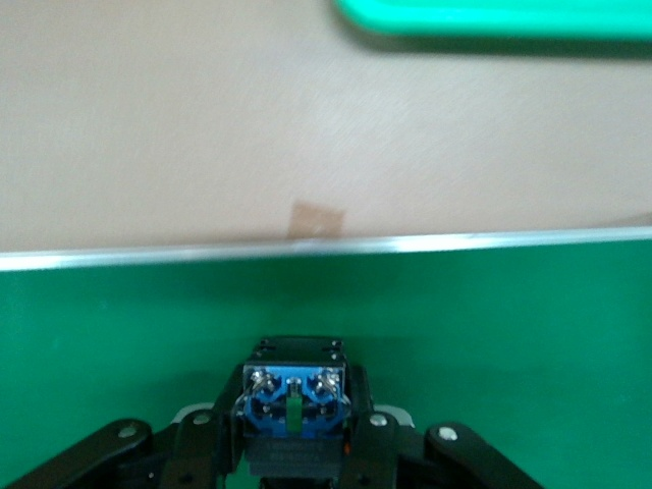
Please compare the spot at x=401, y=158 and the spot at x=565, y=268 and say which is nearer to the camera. Going with the spot at x=565, y=268.
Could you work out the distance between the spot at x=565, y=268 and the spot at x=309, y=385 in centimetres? 10.6 centimeters
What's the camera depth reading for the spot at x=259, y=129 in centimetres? Approximately 21.2 centimeters.
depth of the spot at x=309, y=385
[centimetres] Close to 12.1 centimeters.
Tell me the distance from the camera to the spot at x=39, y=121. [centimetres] Estimated at 21.3 centimeters.
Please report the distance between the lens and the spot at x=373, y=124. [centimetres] Maybe 21.1 centimeters.
